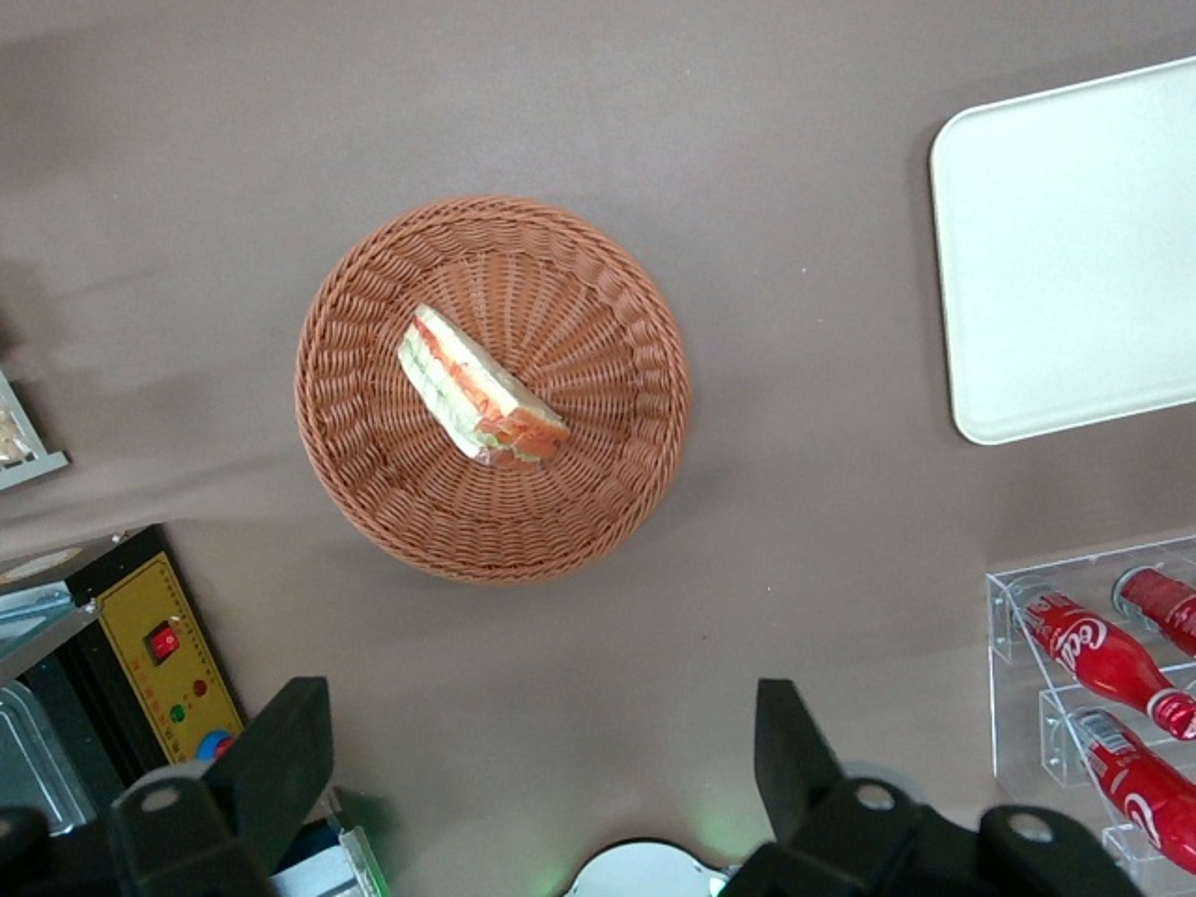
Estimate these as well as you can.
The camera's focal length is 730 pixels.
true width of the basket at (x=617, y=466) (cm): 29.3
